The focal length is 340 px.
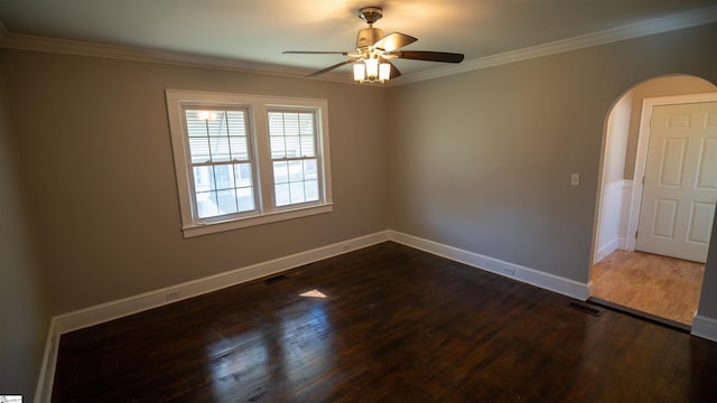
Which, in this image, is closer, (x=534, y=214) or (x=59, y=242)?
(x=59, y=242)

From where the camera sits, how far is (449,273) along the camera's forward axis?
4.23 metres

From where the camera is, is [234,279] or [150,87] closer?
[150,87]

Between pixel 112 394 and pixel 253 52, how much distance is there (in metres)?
3.08

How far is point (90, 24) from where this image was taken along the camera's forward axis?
244 cm

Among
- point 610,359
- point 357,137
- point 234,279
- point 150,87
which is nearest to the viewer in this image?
point 610,359

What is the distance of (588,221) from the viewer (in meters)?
3.37

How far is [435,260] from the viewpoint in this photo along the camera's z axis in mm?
4691

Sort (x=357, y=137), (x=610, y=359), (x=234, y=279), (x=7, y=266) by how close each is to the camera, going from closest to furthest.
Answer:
(x=7, y=266) → (x=610, y=359) → (x=234, y=279) → (x=357, y=137)

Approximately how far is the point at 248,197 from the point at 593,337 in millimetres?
3782

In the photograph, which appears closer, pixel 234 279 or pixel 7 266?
pixel 7 266

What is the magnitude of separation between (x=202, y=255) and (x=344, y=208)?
6.75ft

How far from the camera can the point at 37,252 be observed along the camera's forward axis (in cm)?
281

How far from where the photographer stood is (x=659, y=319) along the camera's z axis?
3.03 m

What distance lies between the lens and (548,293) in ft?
11.9

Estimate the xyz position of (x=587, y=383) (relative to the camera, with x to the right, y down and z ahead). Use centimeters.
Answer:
(159, 126, 233)

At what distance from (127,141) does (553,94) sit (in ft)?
14.0

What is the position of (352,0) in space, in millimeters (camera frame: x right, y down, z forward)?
(-39, -1285, 2143)

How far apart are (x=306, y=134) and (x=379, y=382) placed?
3.24m

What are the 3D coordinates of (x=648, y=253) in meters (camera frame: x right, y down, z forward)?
(4.09, 0.74, 4.73)

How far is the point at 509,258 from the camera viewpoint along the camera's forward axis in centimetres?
409

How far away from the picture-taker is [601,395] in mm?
2217

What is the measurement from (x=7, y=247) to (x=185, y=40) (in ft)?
6.59
